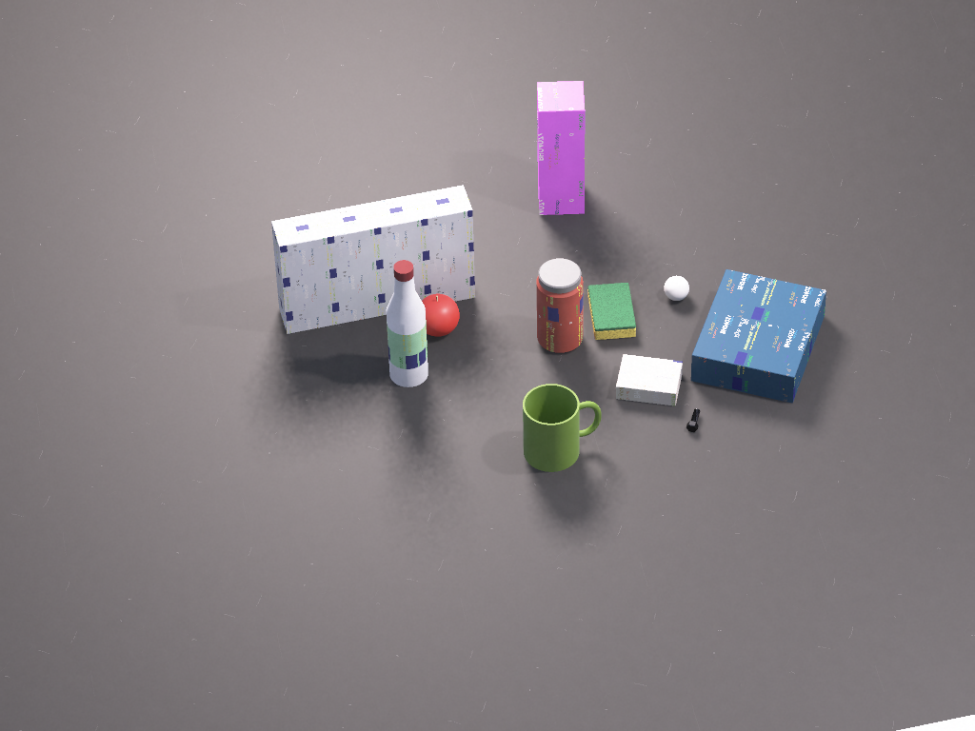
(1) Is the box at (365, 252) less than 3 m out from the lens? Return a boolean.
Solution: false
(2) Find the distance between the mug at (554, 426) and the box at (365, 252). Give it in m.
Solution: approx. 0.44 m
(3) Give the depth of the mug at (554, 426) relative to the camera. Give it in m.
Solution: approx. 5.01 m
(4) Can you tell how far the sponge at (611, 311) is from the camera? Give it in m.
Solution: approx. 5.28 m
